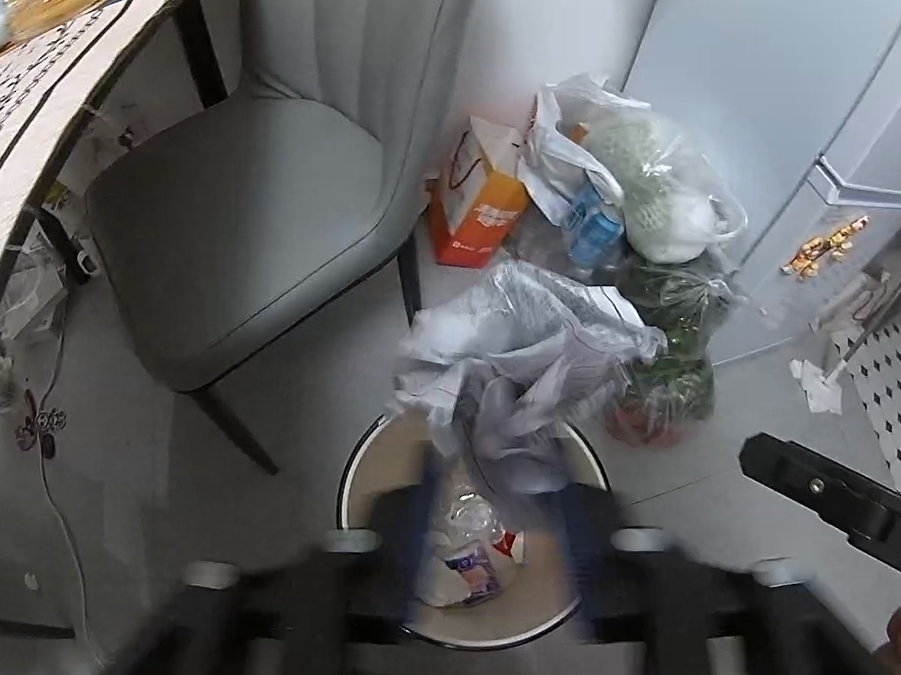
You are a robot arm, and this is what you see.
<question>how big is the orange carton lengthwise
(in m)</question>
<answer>0.327</answer>
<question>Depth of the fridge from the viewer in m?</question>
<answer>0.403</answer>
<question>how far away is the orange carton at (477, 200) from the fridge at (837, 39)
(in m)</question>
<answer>0.691</answer>
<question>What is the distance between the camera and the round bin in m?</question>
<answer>0.424</answer>
